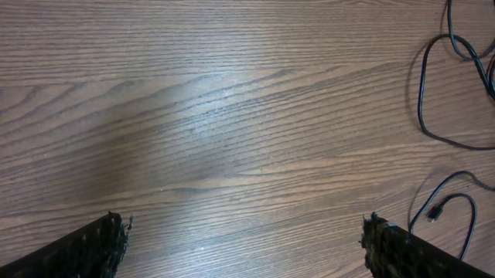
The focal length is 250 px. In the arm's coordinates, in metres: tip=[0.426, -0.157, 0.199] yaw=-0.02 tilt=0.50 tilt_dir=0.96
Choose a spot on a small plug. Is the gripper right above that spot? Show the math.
Small plug: at (435, 211)
Spot straight below the gripper: (196, 159)
Gap right in the image ≈ 0.381 m
Gap up in the image ≈ -0.095 m
Image right, in the arm's axes = (cos(yaw), sin(yaw)) = (cos(-0.02), sin(-0.02)) = (1.000, -0.020)
Image up, in the arm's axes = (-sin(yaw), cos(yaw)) = (0.020, 1.000)
Move = gap right * image right + gap up * image up = 0.381 * (1.000, -0.020) + (-0.095) * (0.020, 1.000) = (0.379, -0.103) m
Goal = tip + move = (0.426, -0.157) + (0.379, -0.103) = (0.805, -0.260) m
Distance to move = sqrt(0.379^2 + (-0.103)^2) = 0.393 m
Lined up (within 0.02 m)? 0.393 >= 0.02, so no
